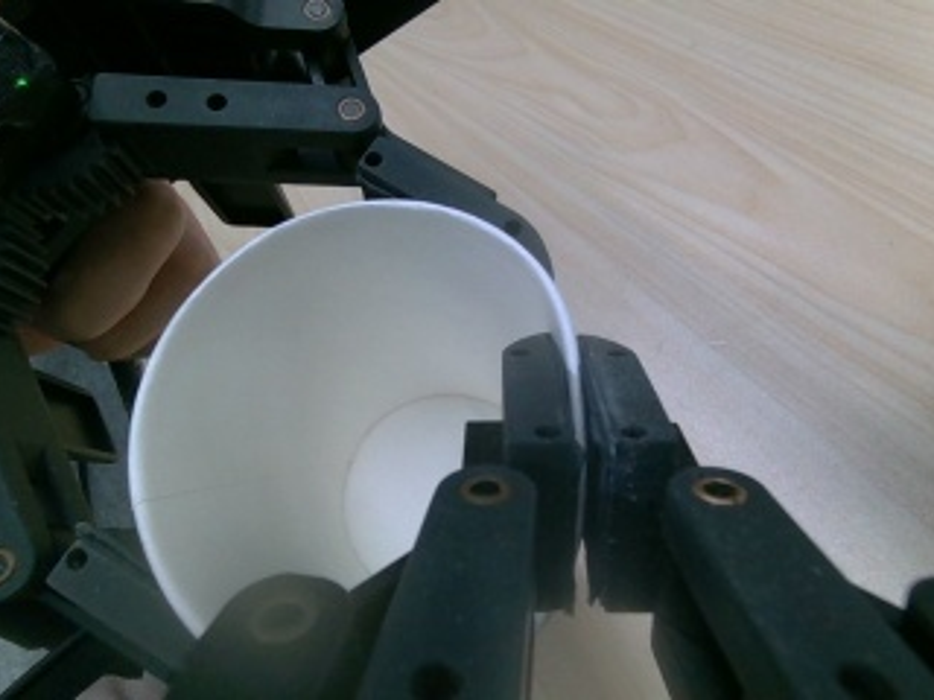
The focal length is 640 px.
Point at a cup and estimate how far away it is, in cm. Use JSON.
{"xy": [319, 377], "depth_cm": 11.3}
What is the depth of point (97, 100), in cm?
11.0
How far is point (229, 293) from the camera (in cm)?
8.9
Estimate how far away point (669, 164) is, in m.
0.261
